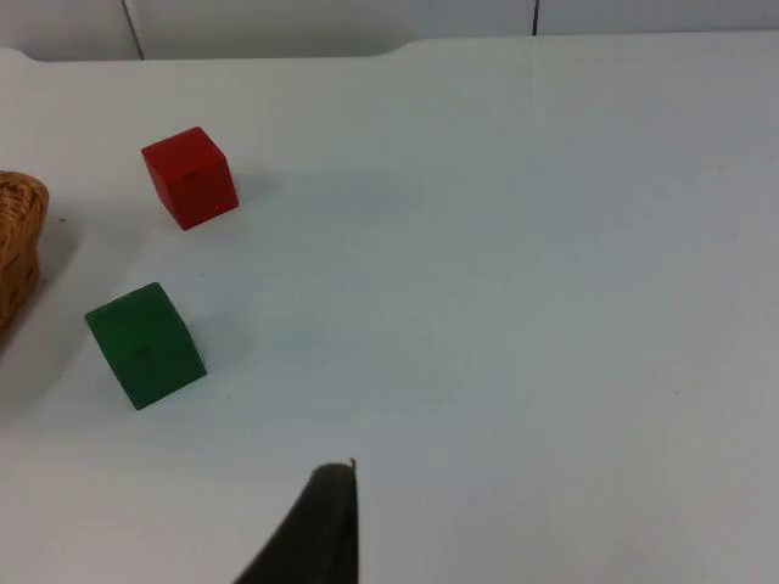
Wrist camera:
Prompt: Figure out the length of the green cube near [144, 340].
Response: 68 mm

